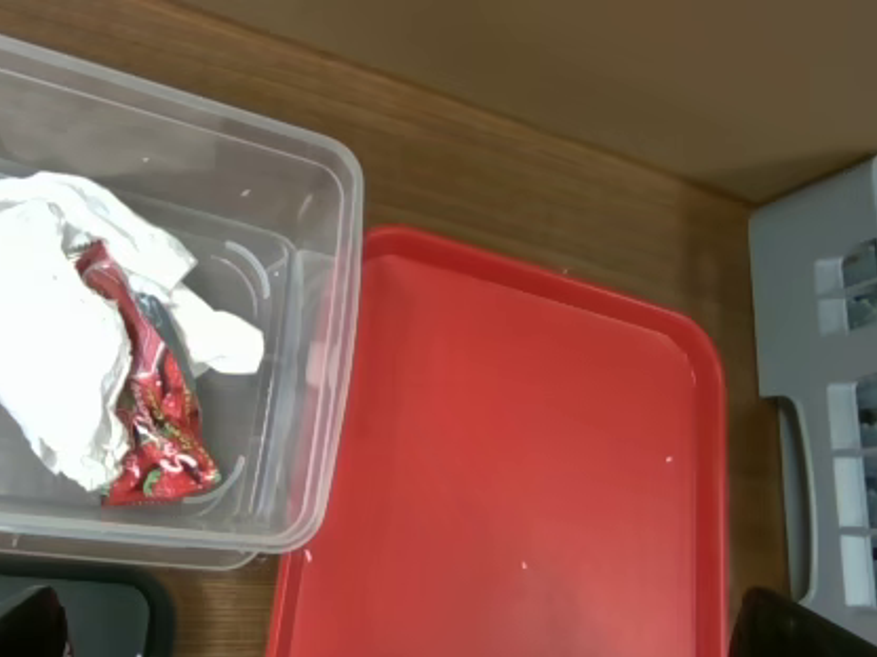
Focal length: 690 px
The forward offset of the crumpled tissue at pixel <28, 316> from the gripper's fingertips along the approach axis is 20.7 cm.
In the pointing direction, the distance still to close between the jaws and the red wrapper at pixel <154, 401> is 21.8 cm.
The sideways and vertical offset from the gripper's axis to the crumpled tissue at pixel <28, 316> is 16.4 cm to the left and 3.3 cm down.
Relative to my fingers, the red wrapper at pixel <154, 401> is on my left.
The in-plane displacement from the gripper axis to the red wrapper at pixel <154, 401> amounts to 12.0 cm to the left and 8.0 cm down.
